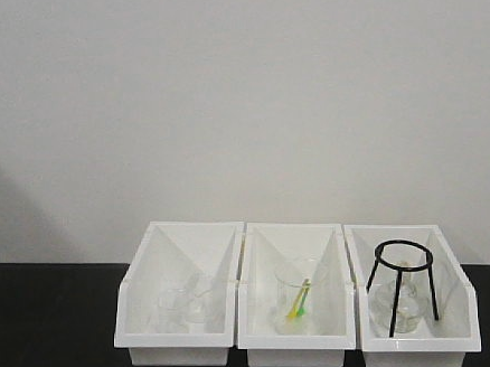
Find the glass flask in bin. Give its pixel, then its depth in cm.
(411, 303), 85.6 cm
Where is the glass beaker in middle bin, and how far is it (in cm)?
(299, 308), 81.8 cm
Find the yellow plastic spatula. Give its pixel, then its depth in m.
(292, 313), 0.828 m
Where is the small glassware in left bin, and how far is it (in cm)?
(180, 310), 84.2 cm
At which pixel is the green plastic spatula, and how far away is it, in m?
(301, 311), 0.826 m
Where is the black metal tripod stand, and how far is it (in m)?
(378, 261), 0.899 m
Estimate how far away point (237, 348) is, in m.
0.717
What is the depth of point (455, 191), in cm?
93.9
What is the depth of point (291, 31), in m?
0.835
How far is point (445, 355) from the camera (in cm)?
73.6
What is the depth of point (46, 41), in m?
0.848
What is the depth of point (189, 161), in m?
0.920
